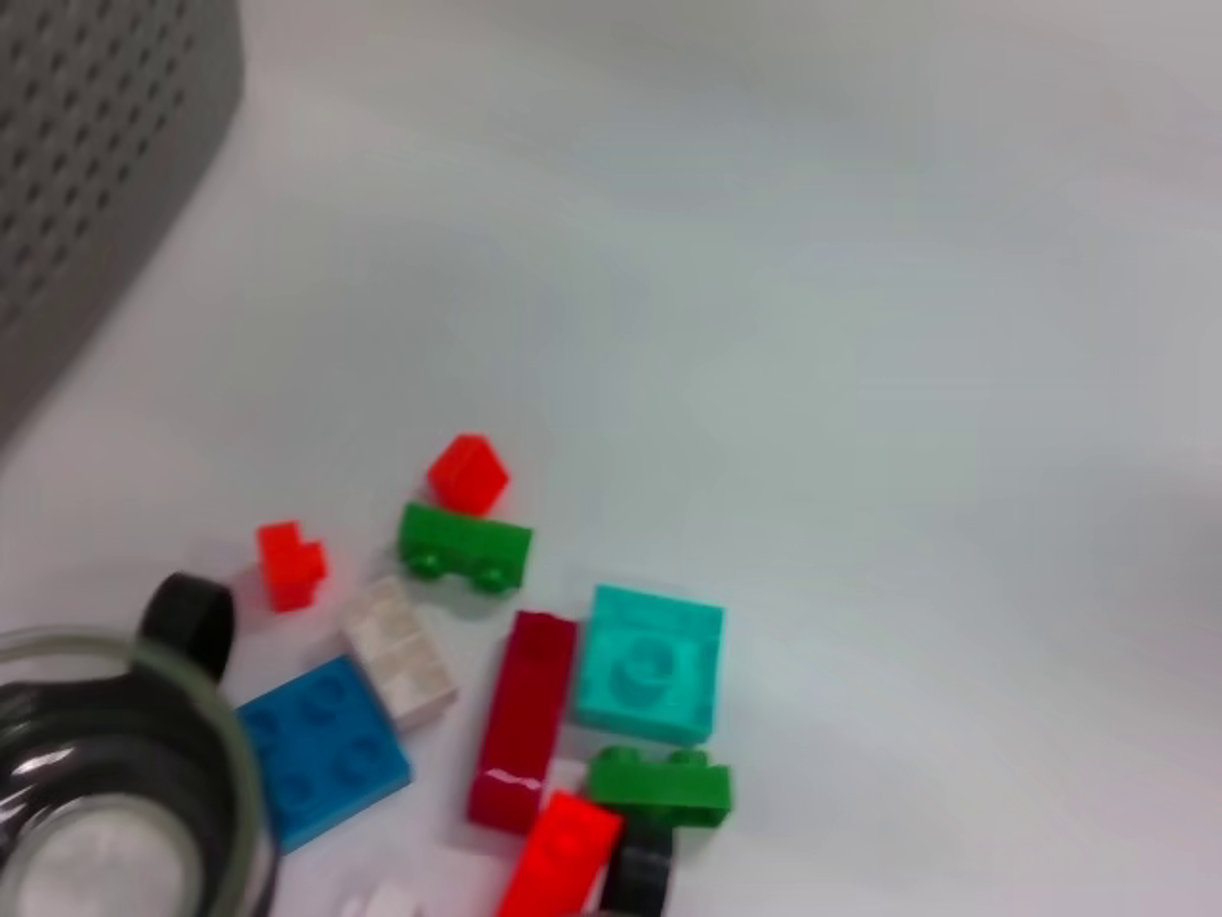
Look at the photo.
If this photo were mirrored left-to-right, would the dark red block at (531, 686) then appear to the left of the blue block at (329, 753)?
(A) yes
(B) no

(A)

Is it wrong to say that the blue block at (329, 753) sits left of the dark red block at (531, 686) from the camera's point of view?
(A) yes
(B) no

(B)

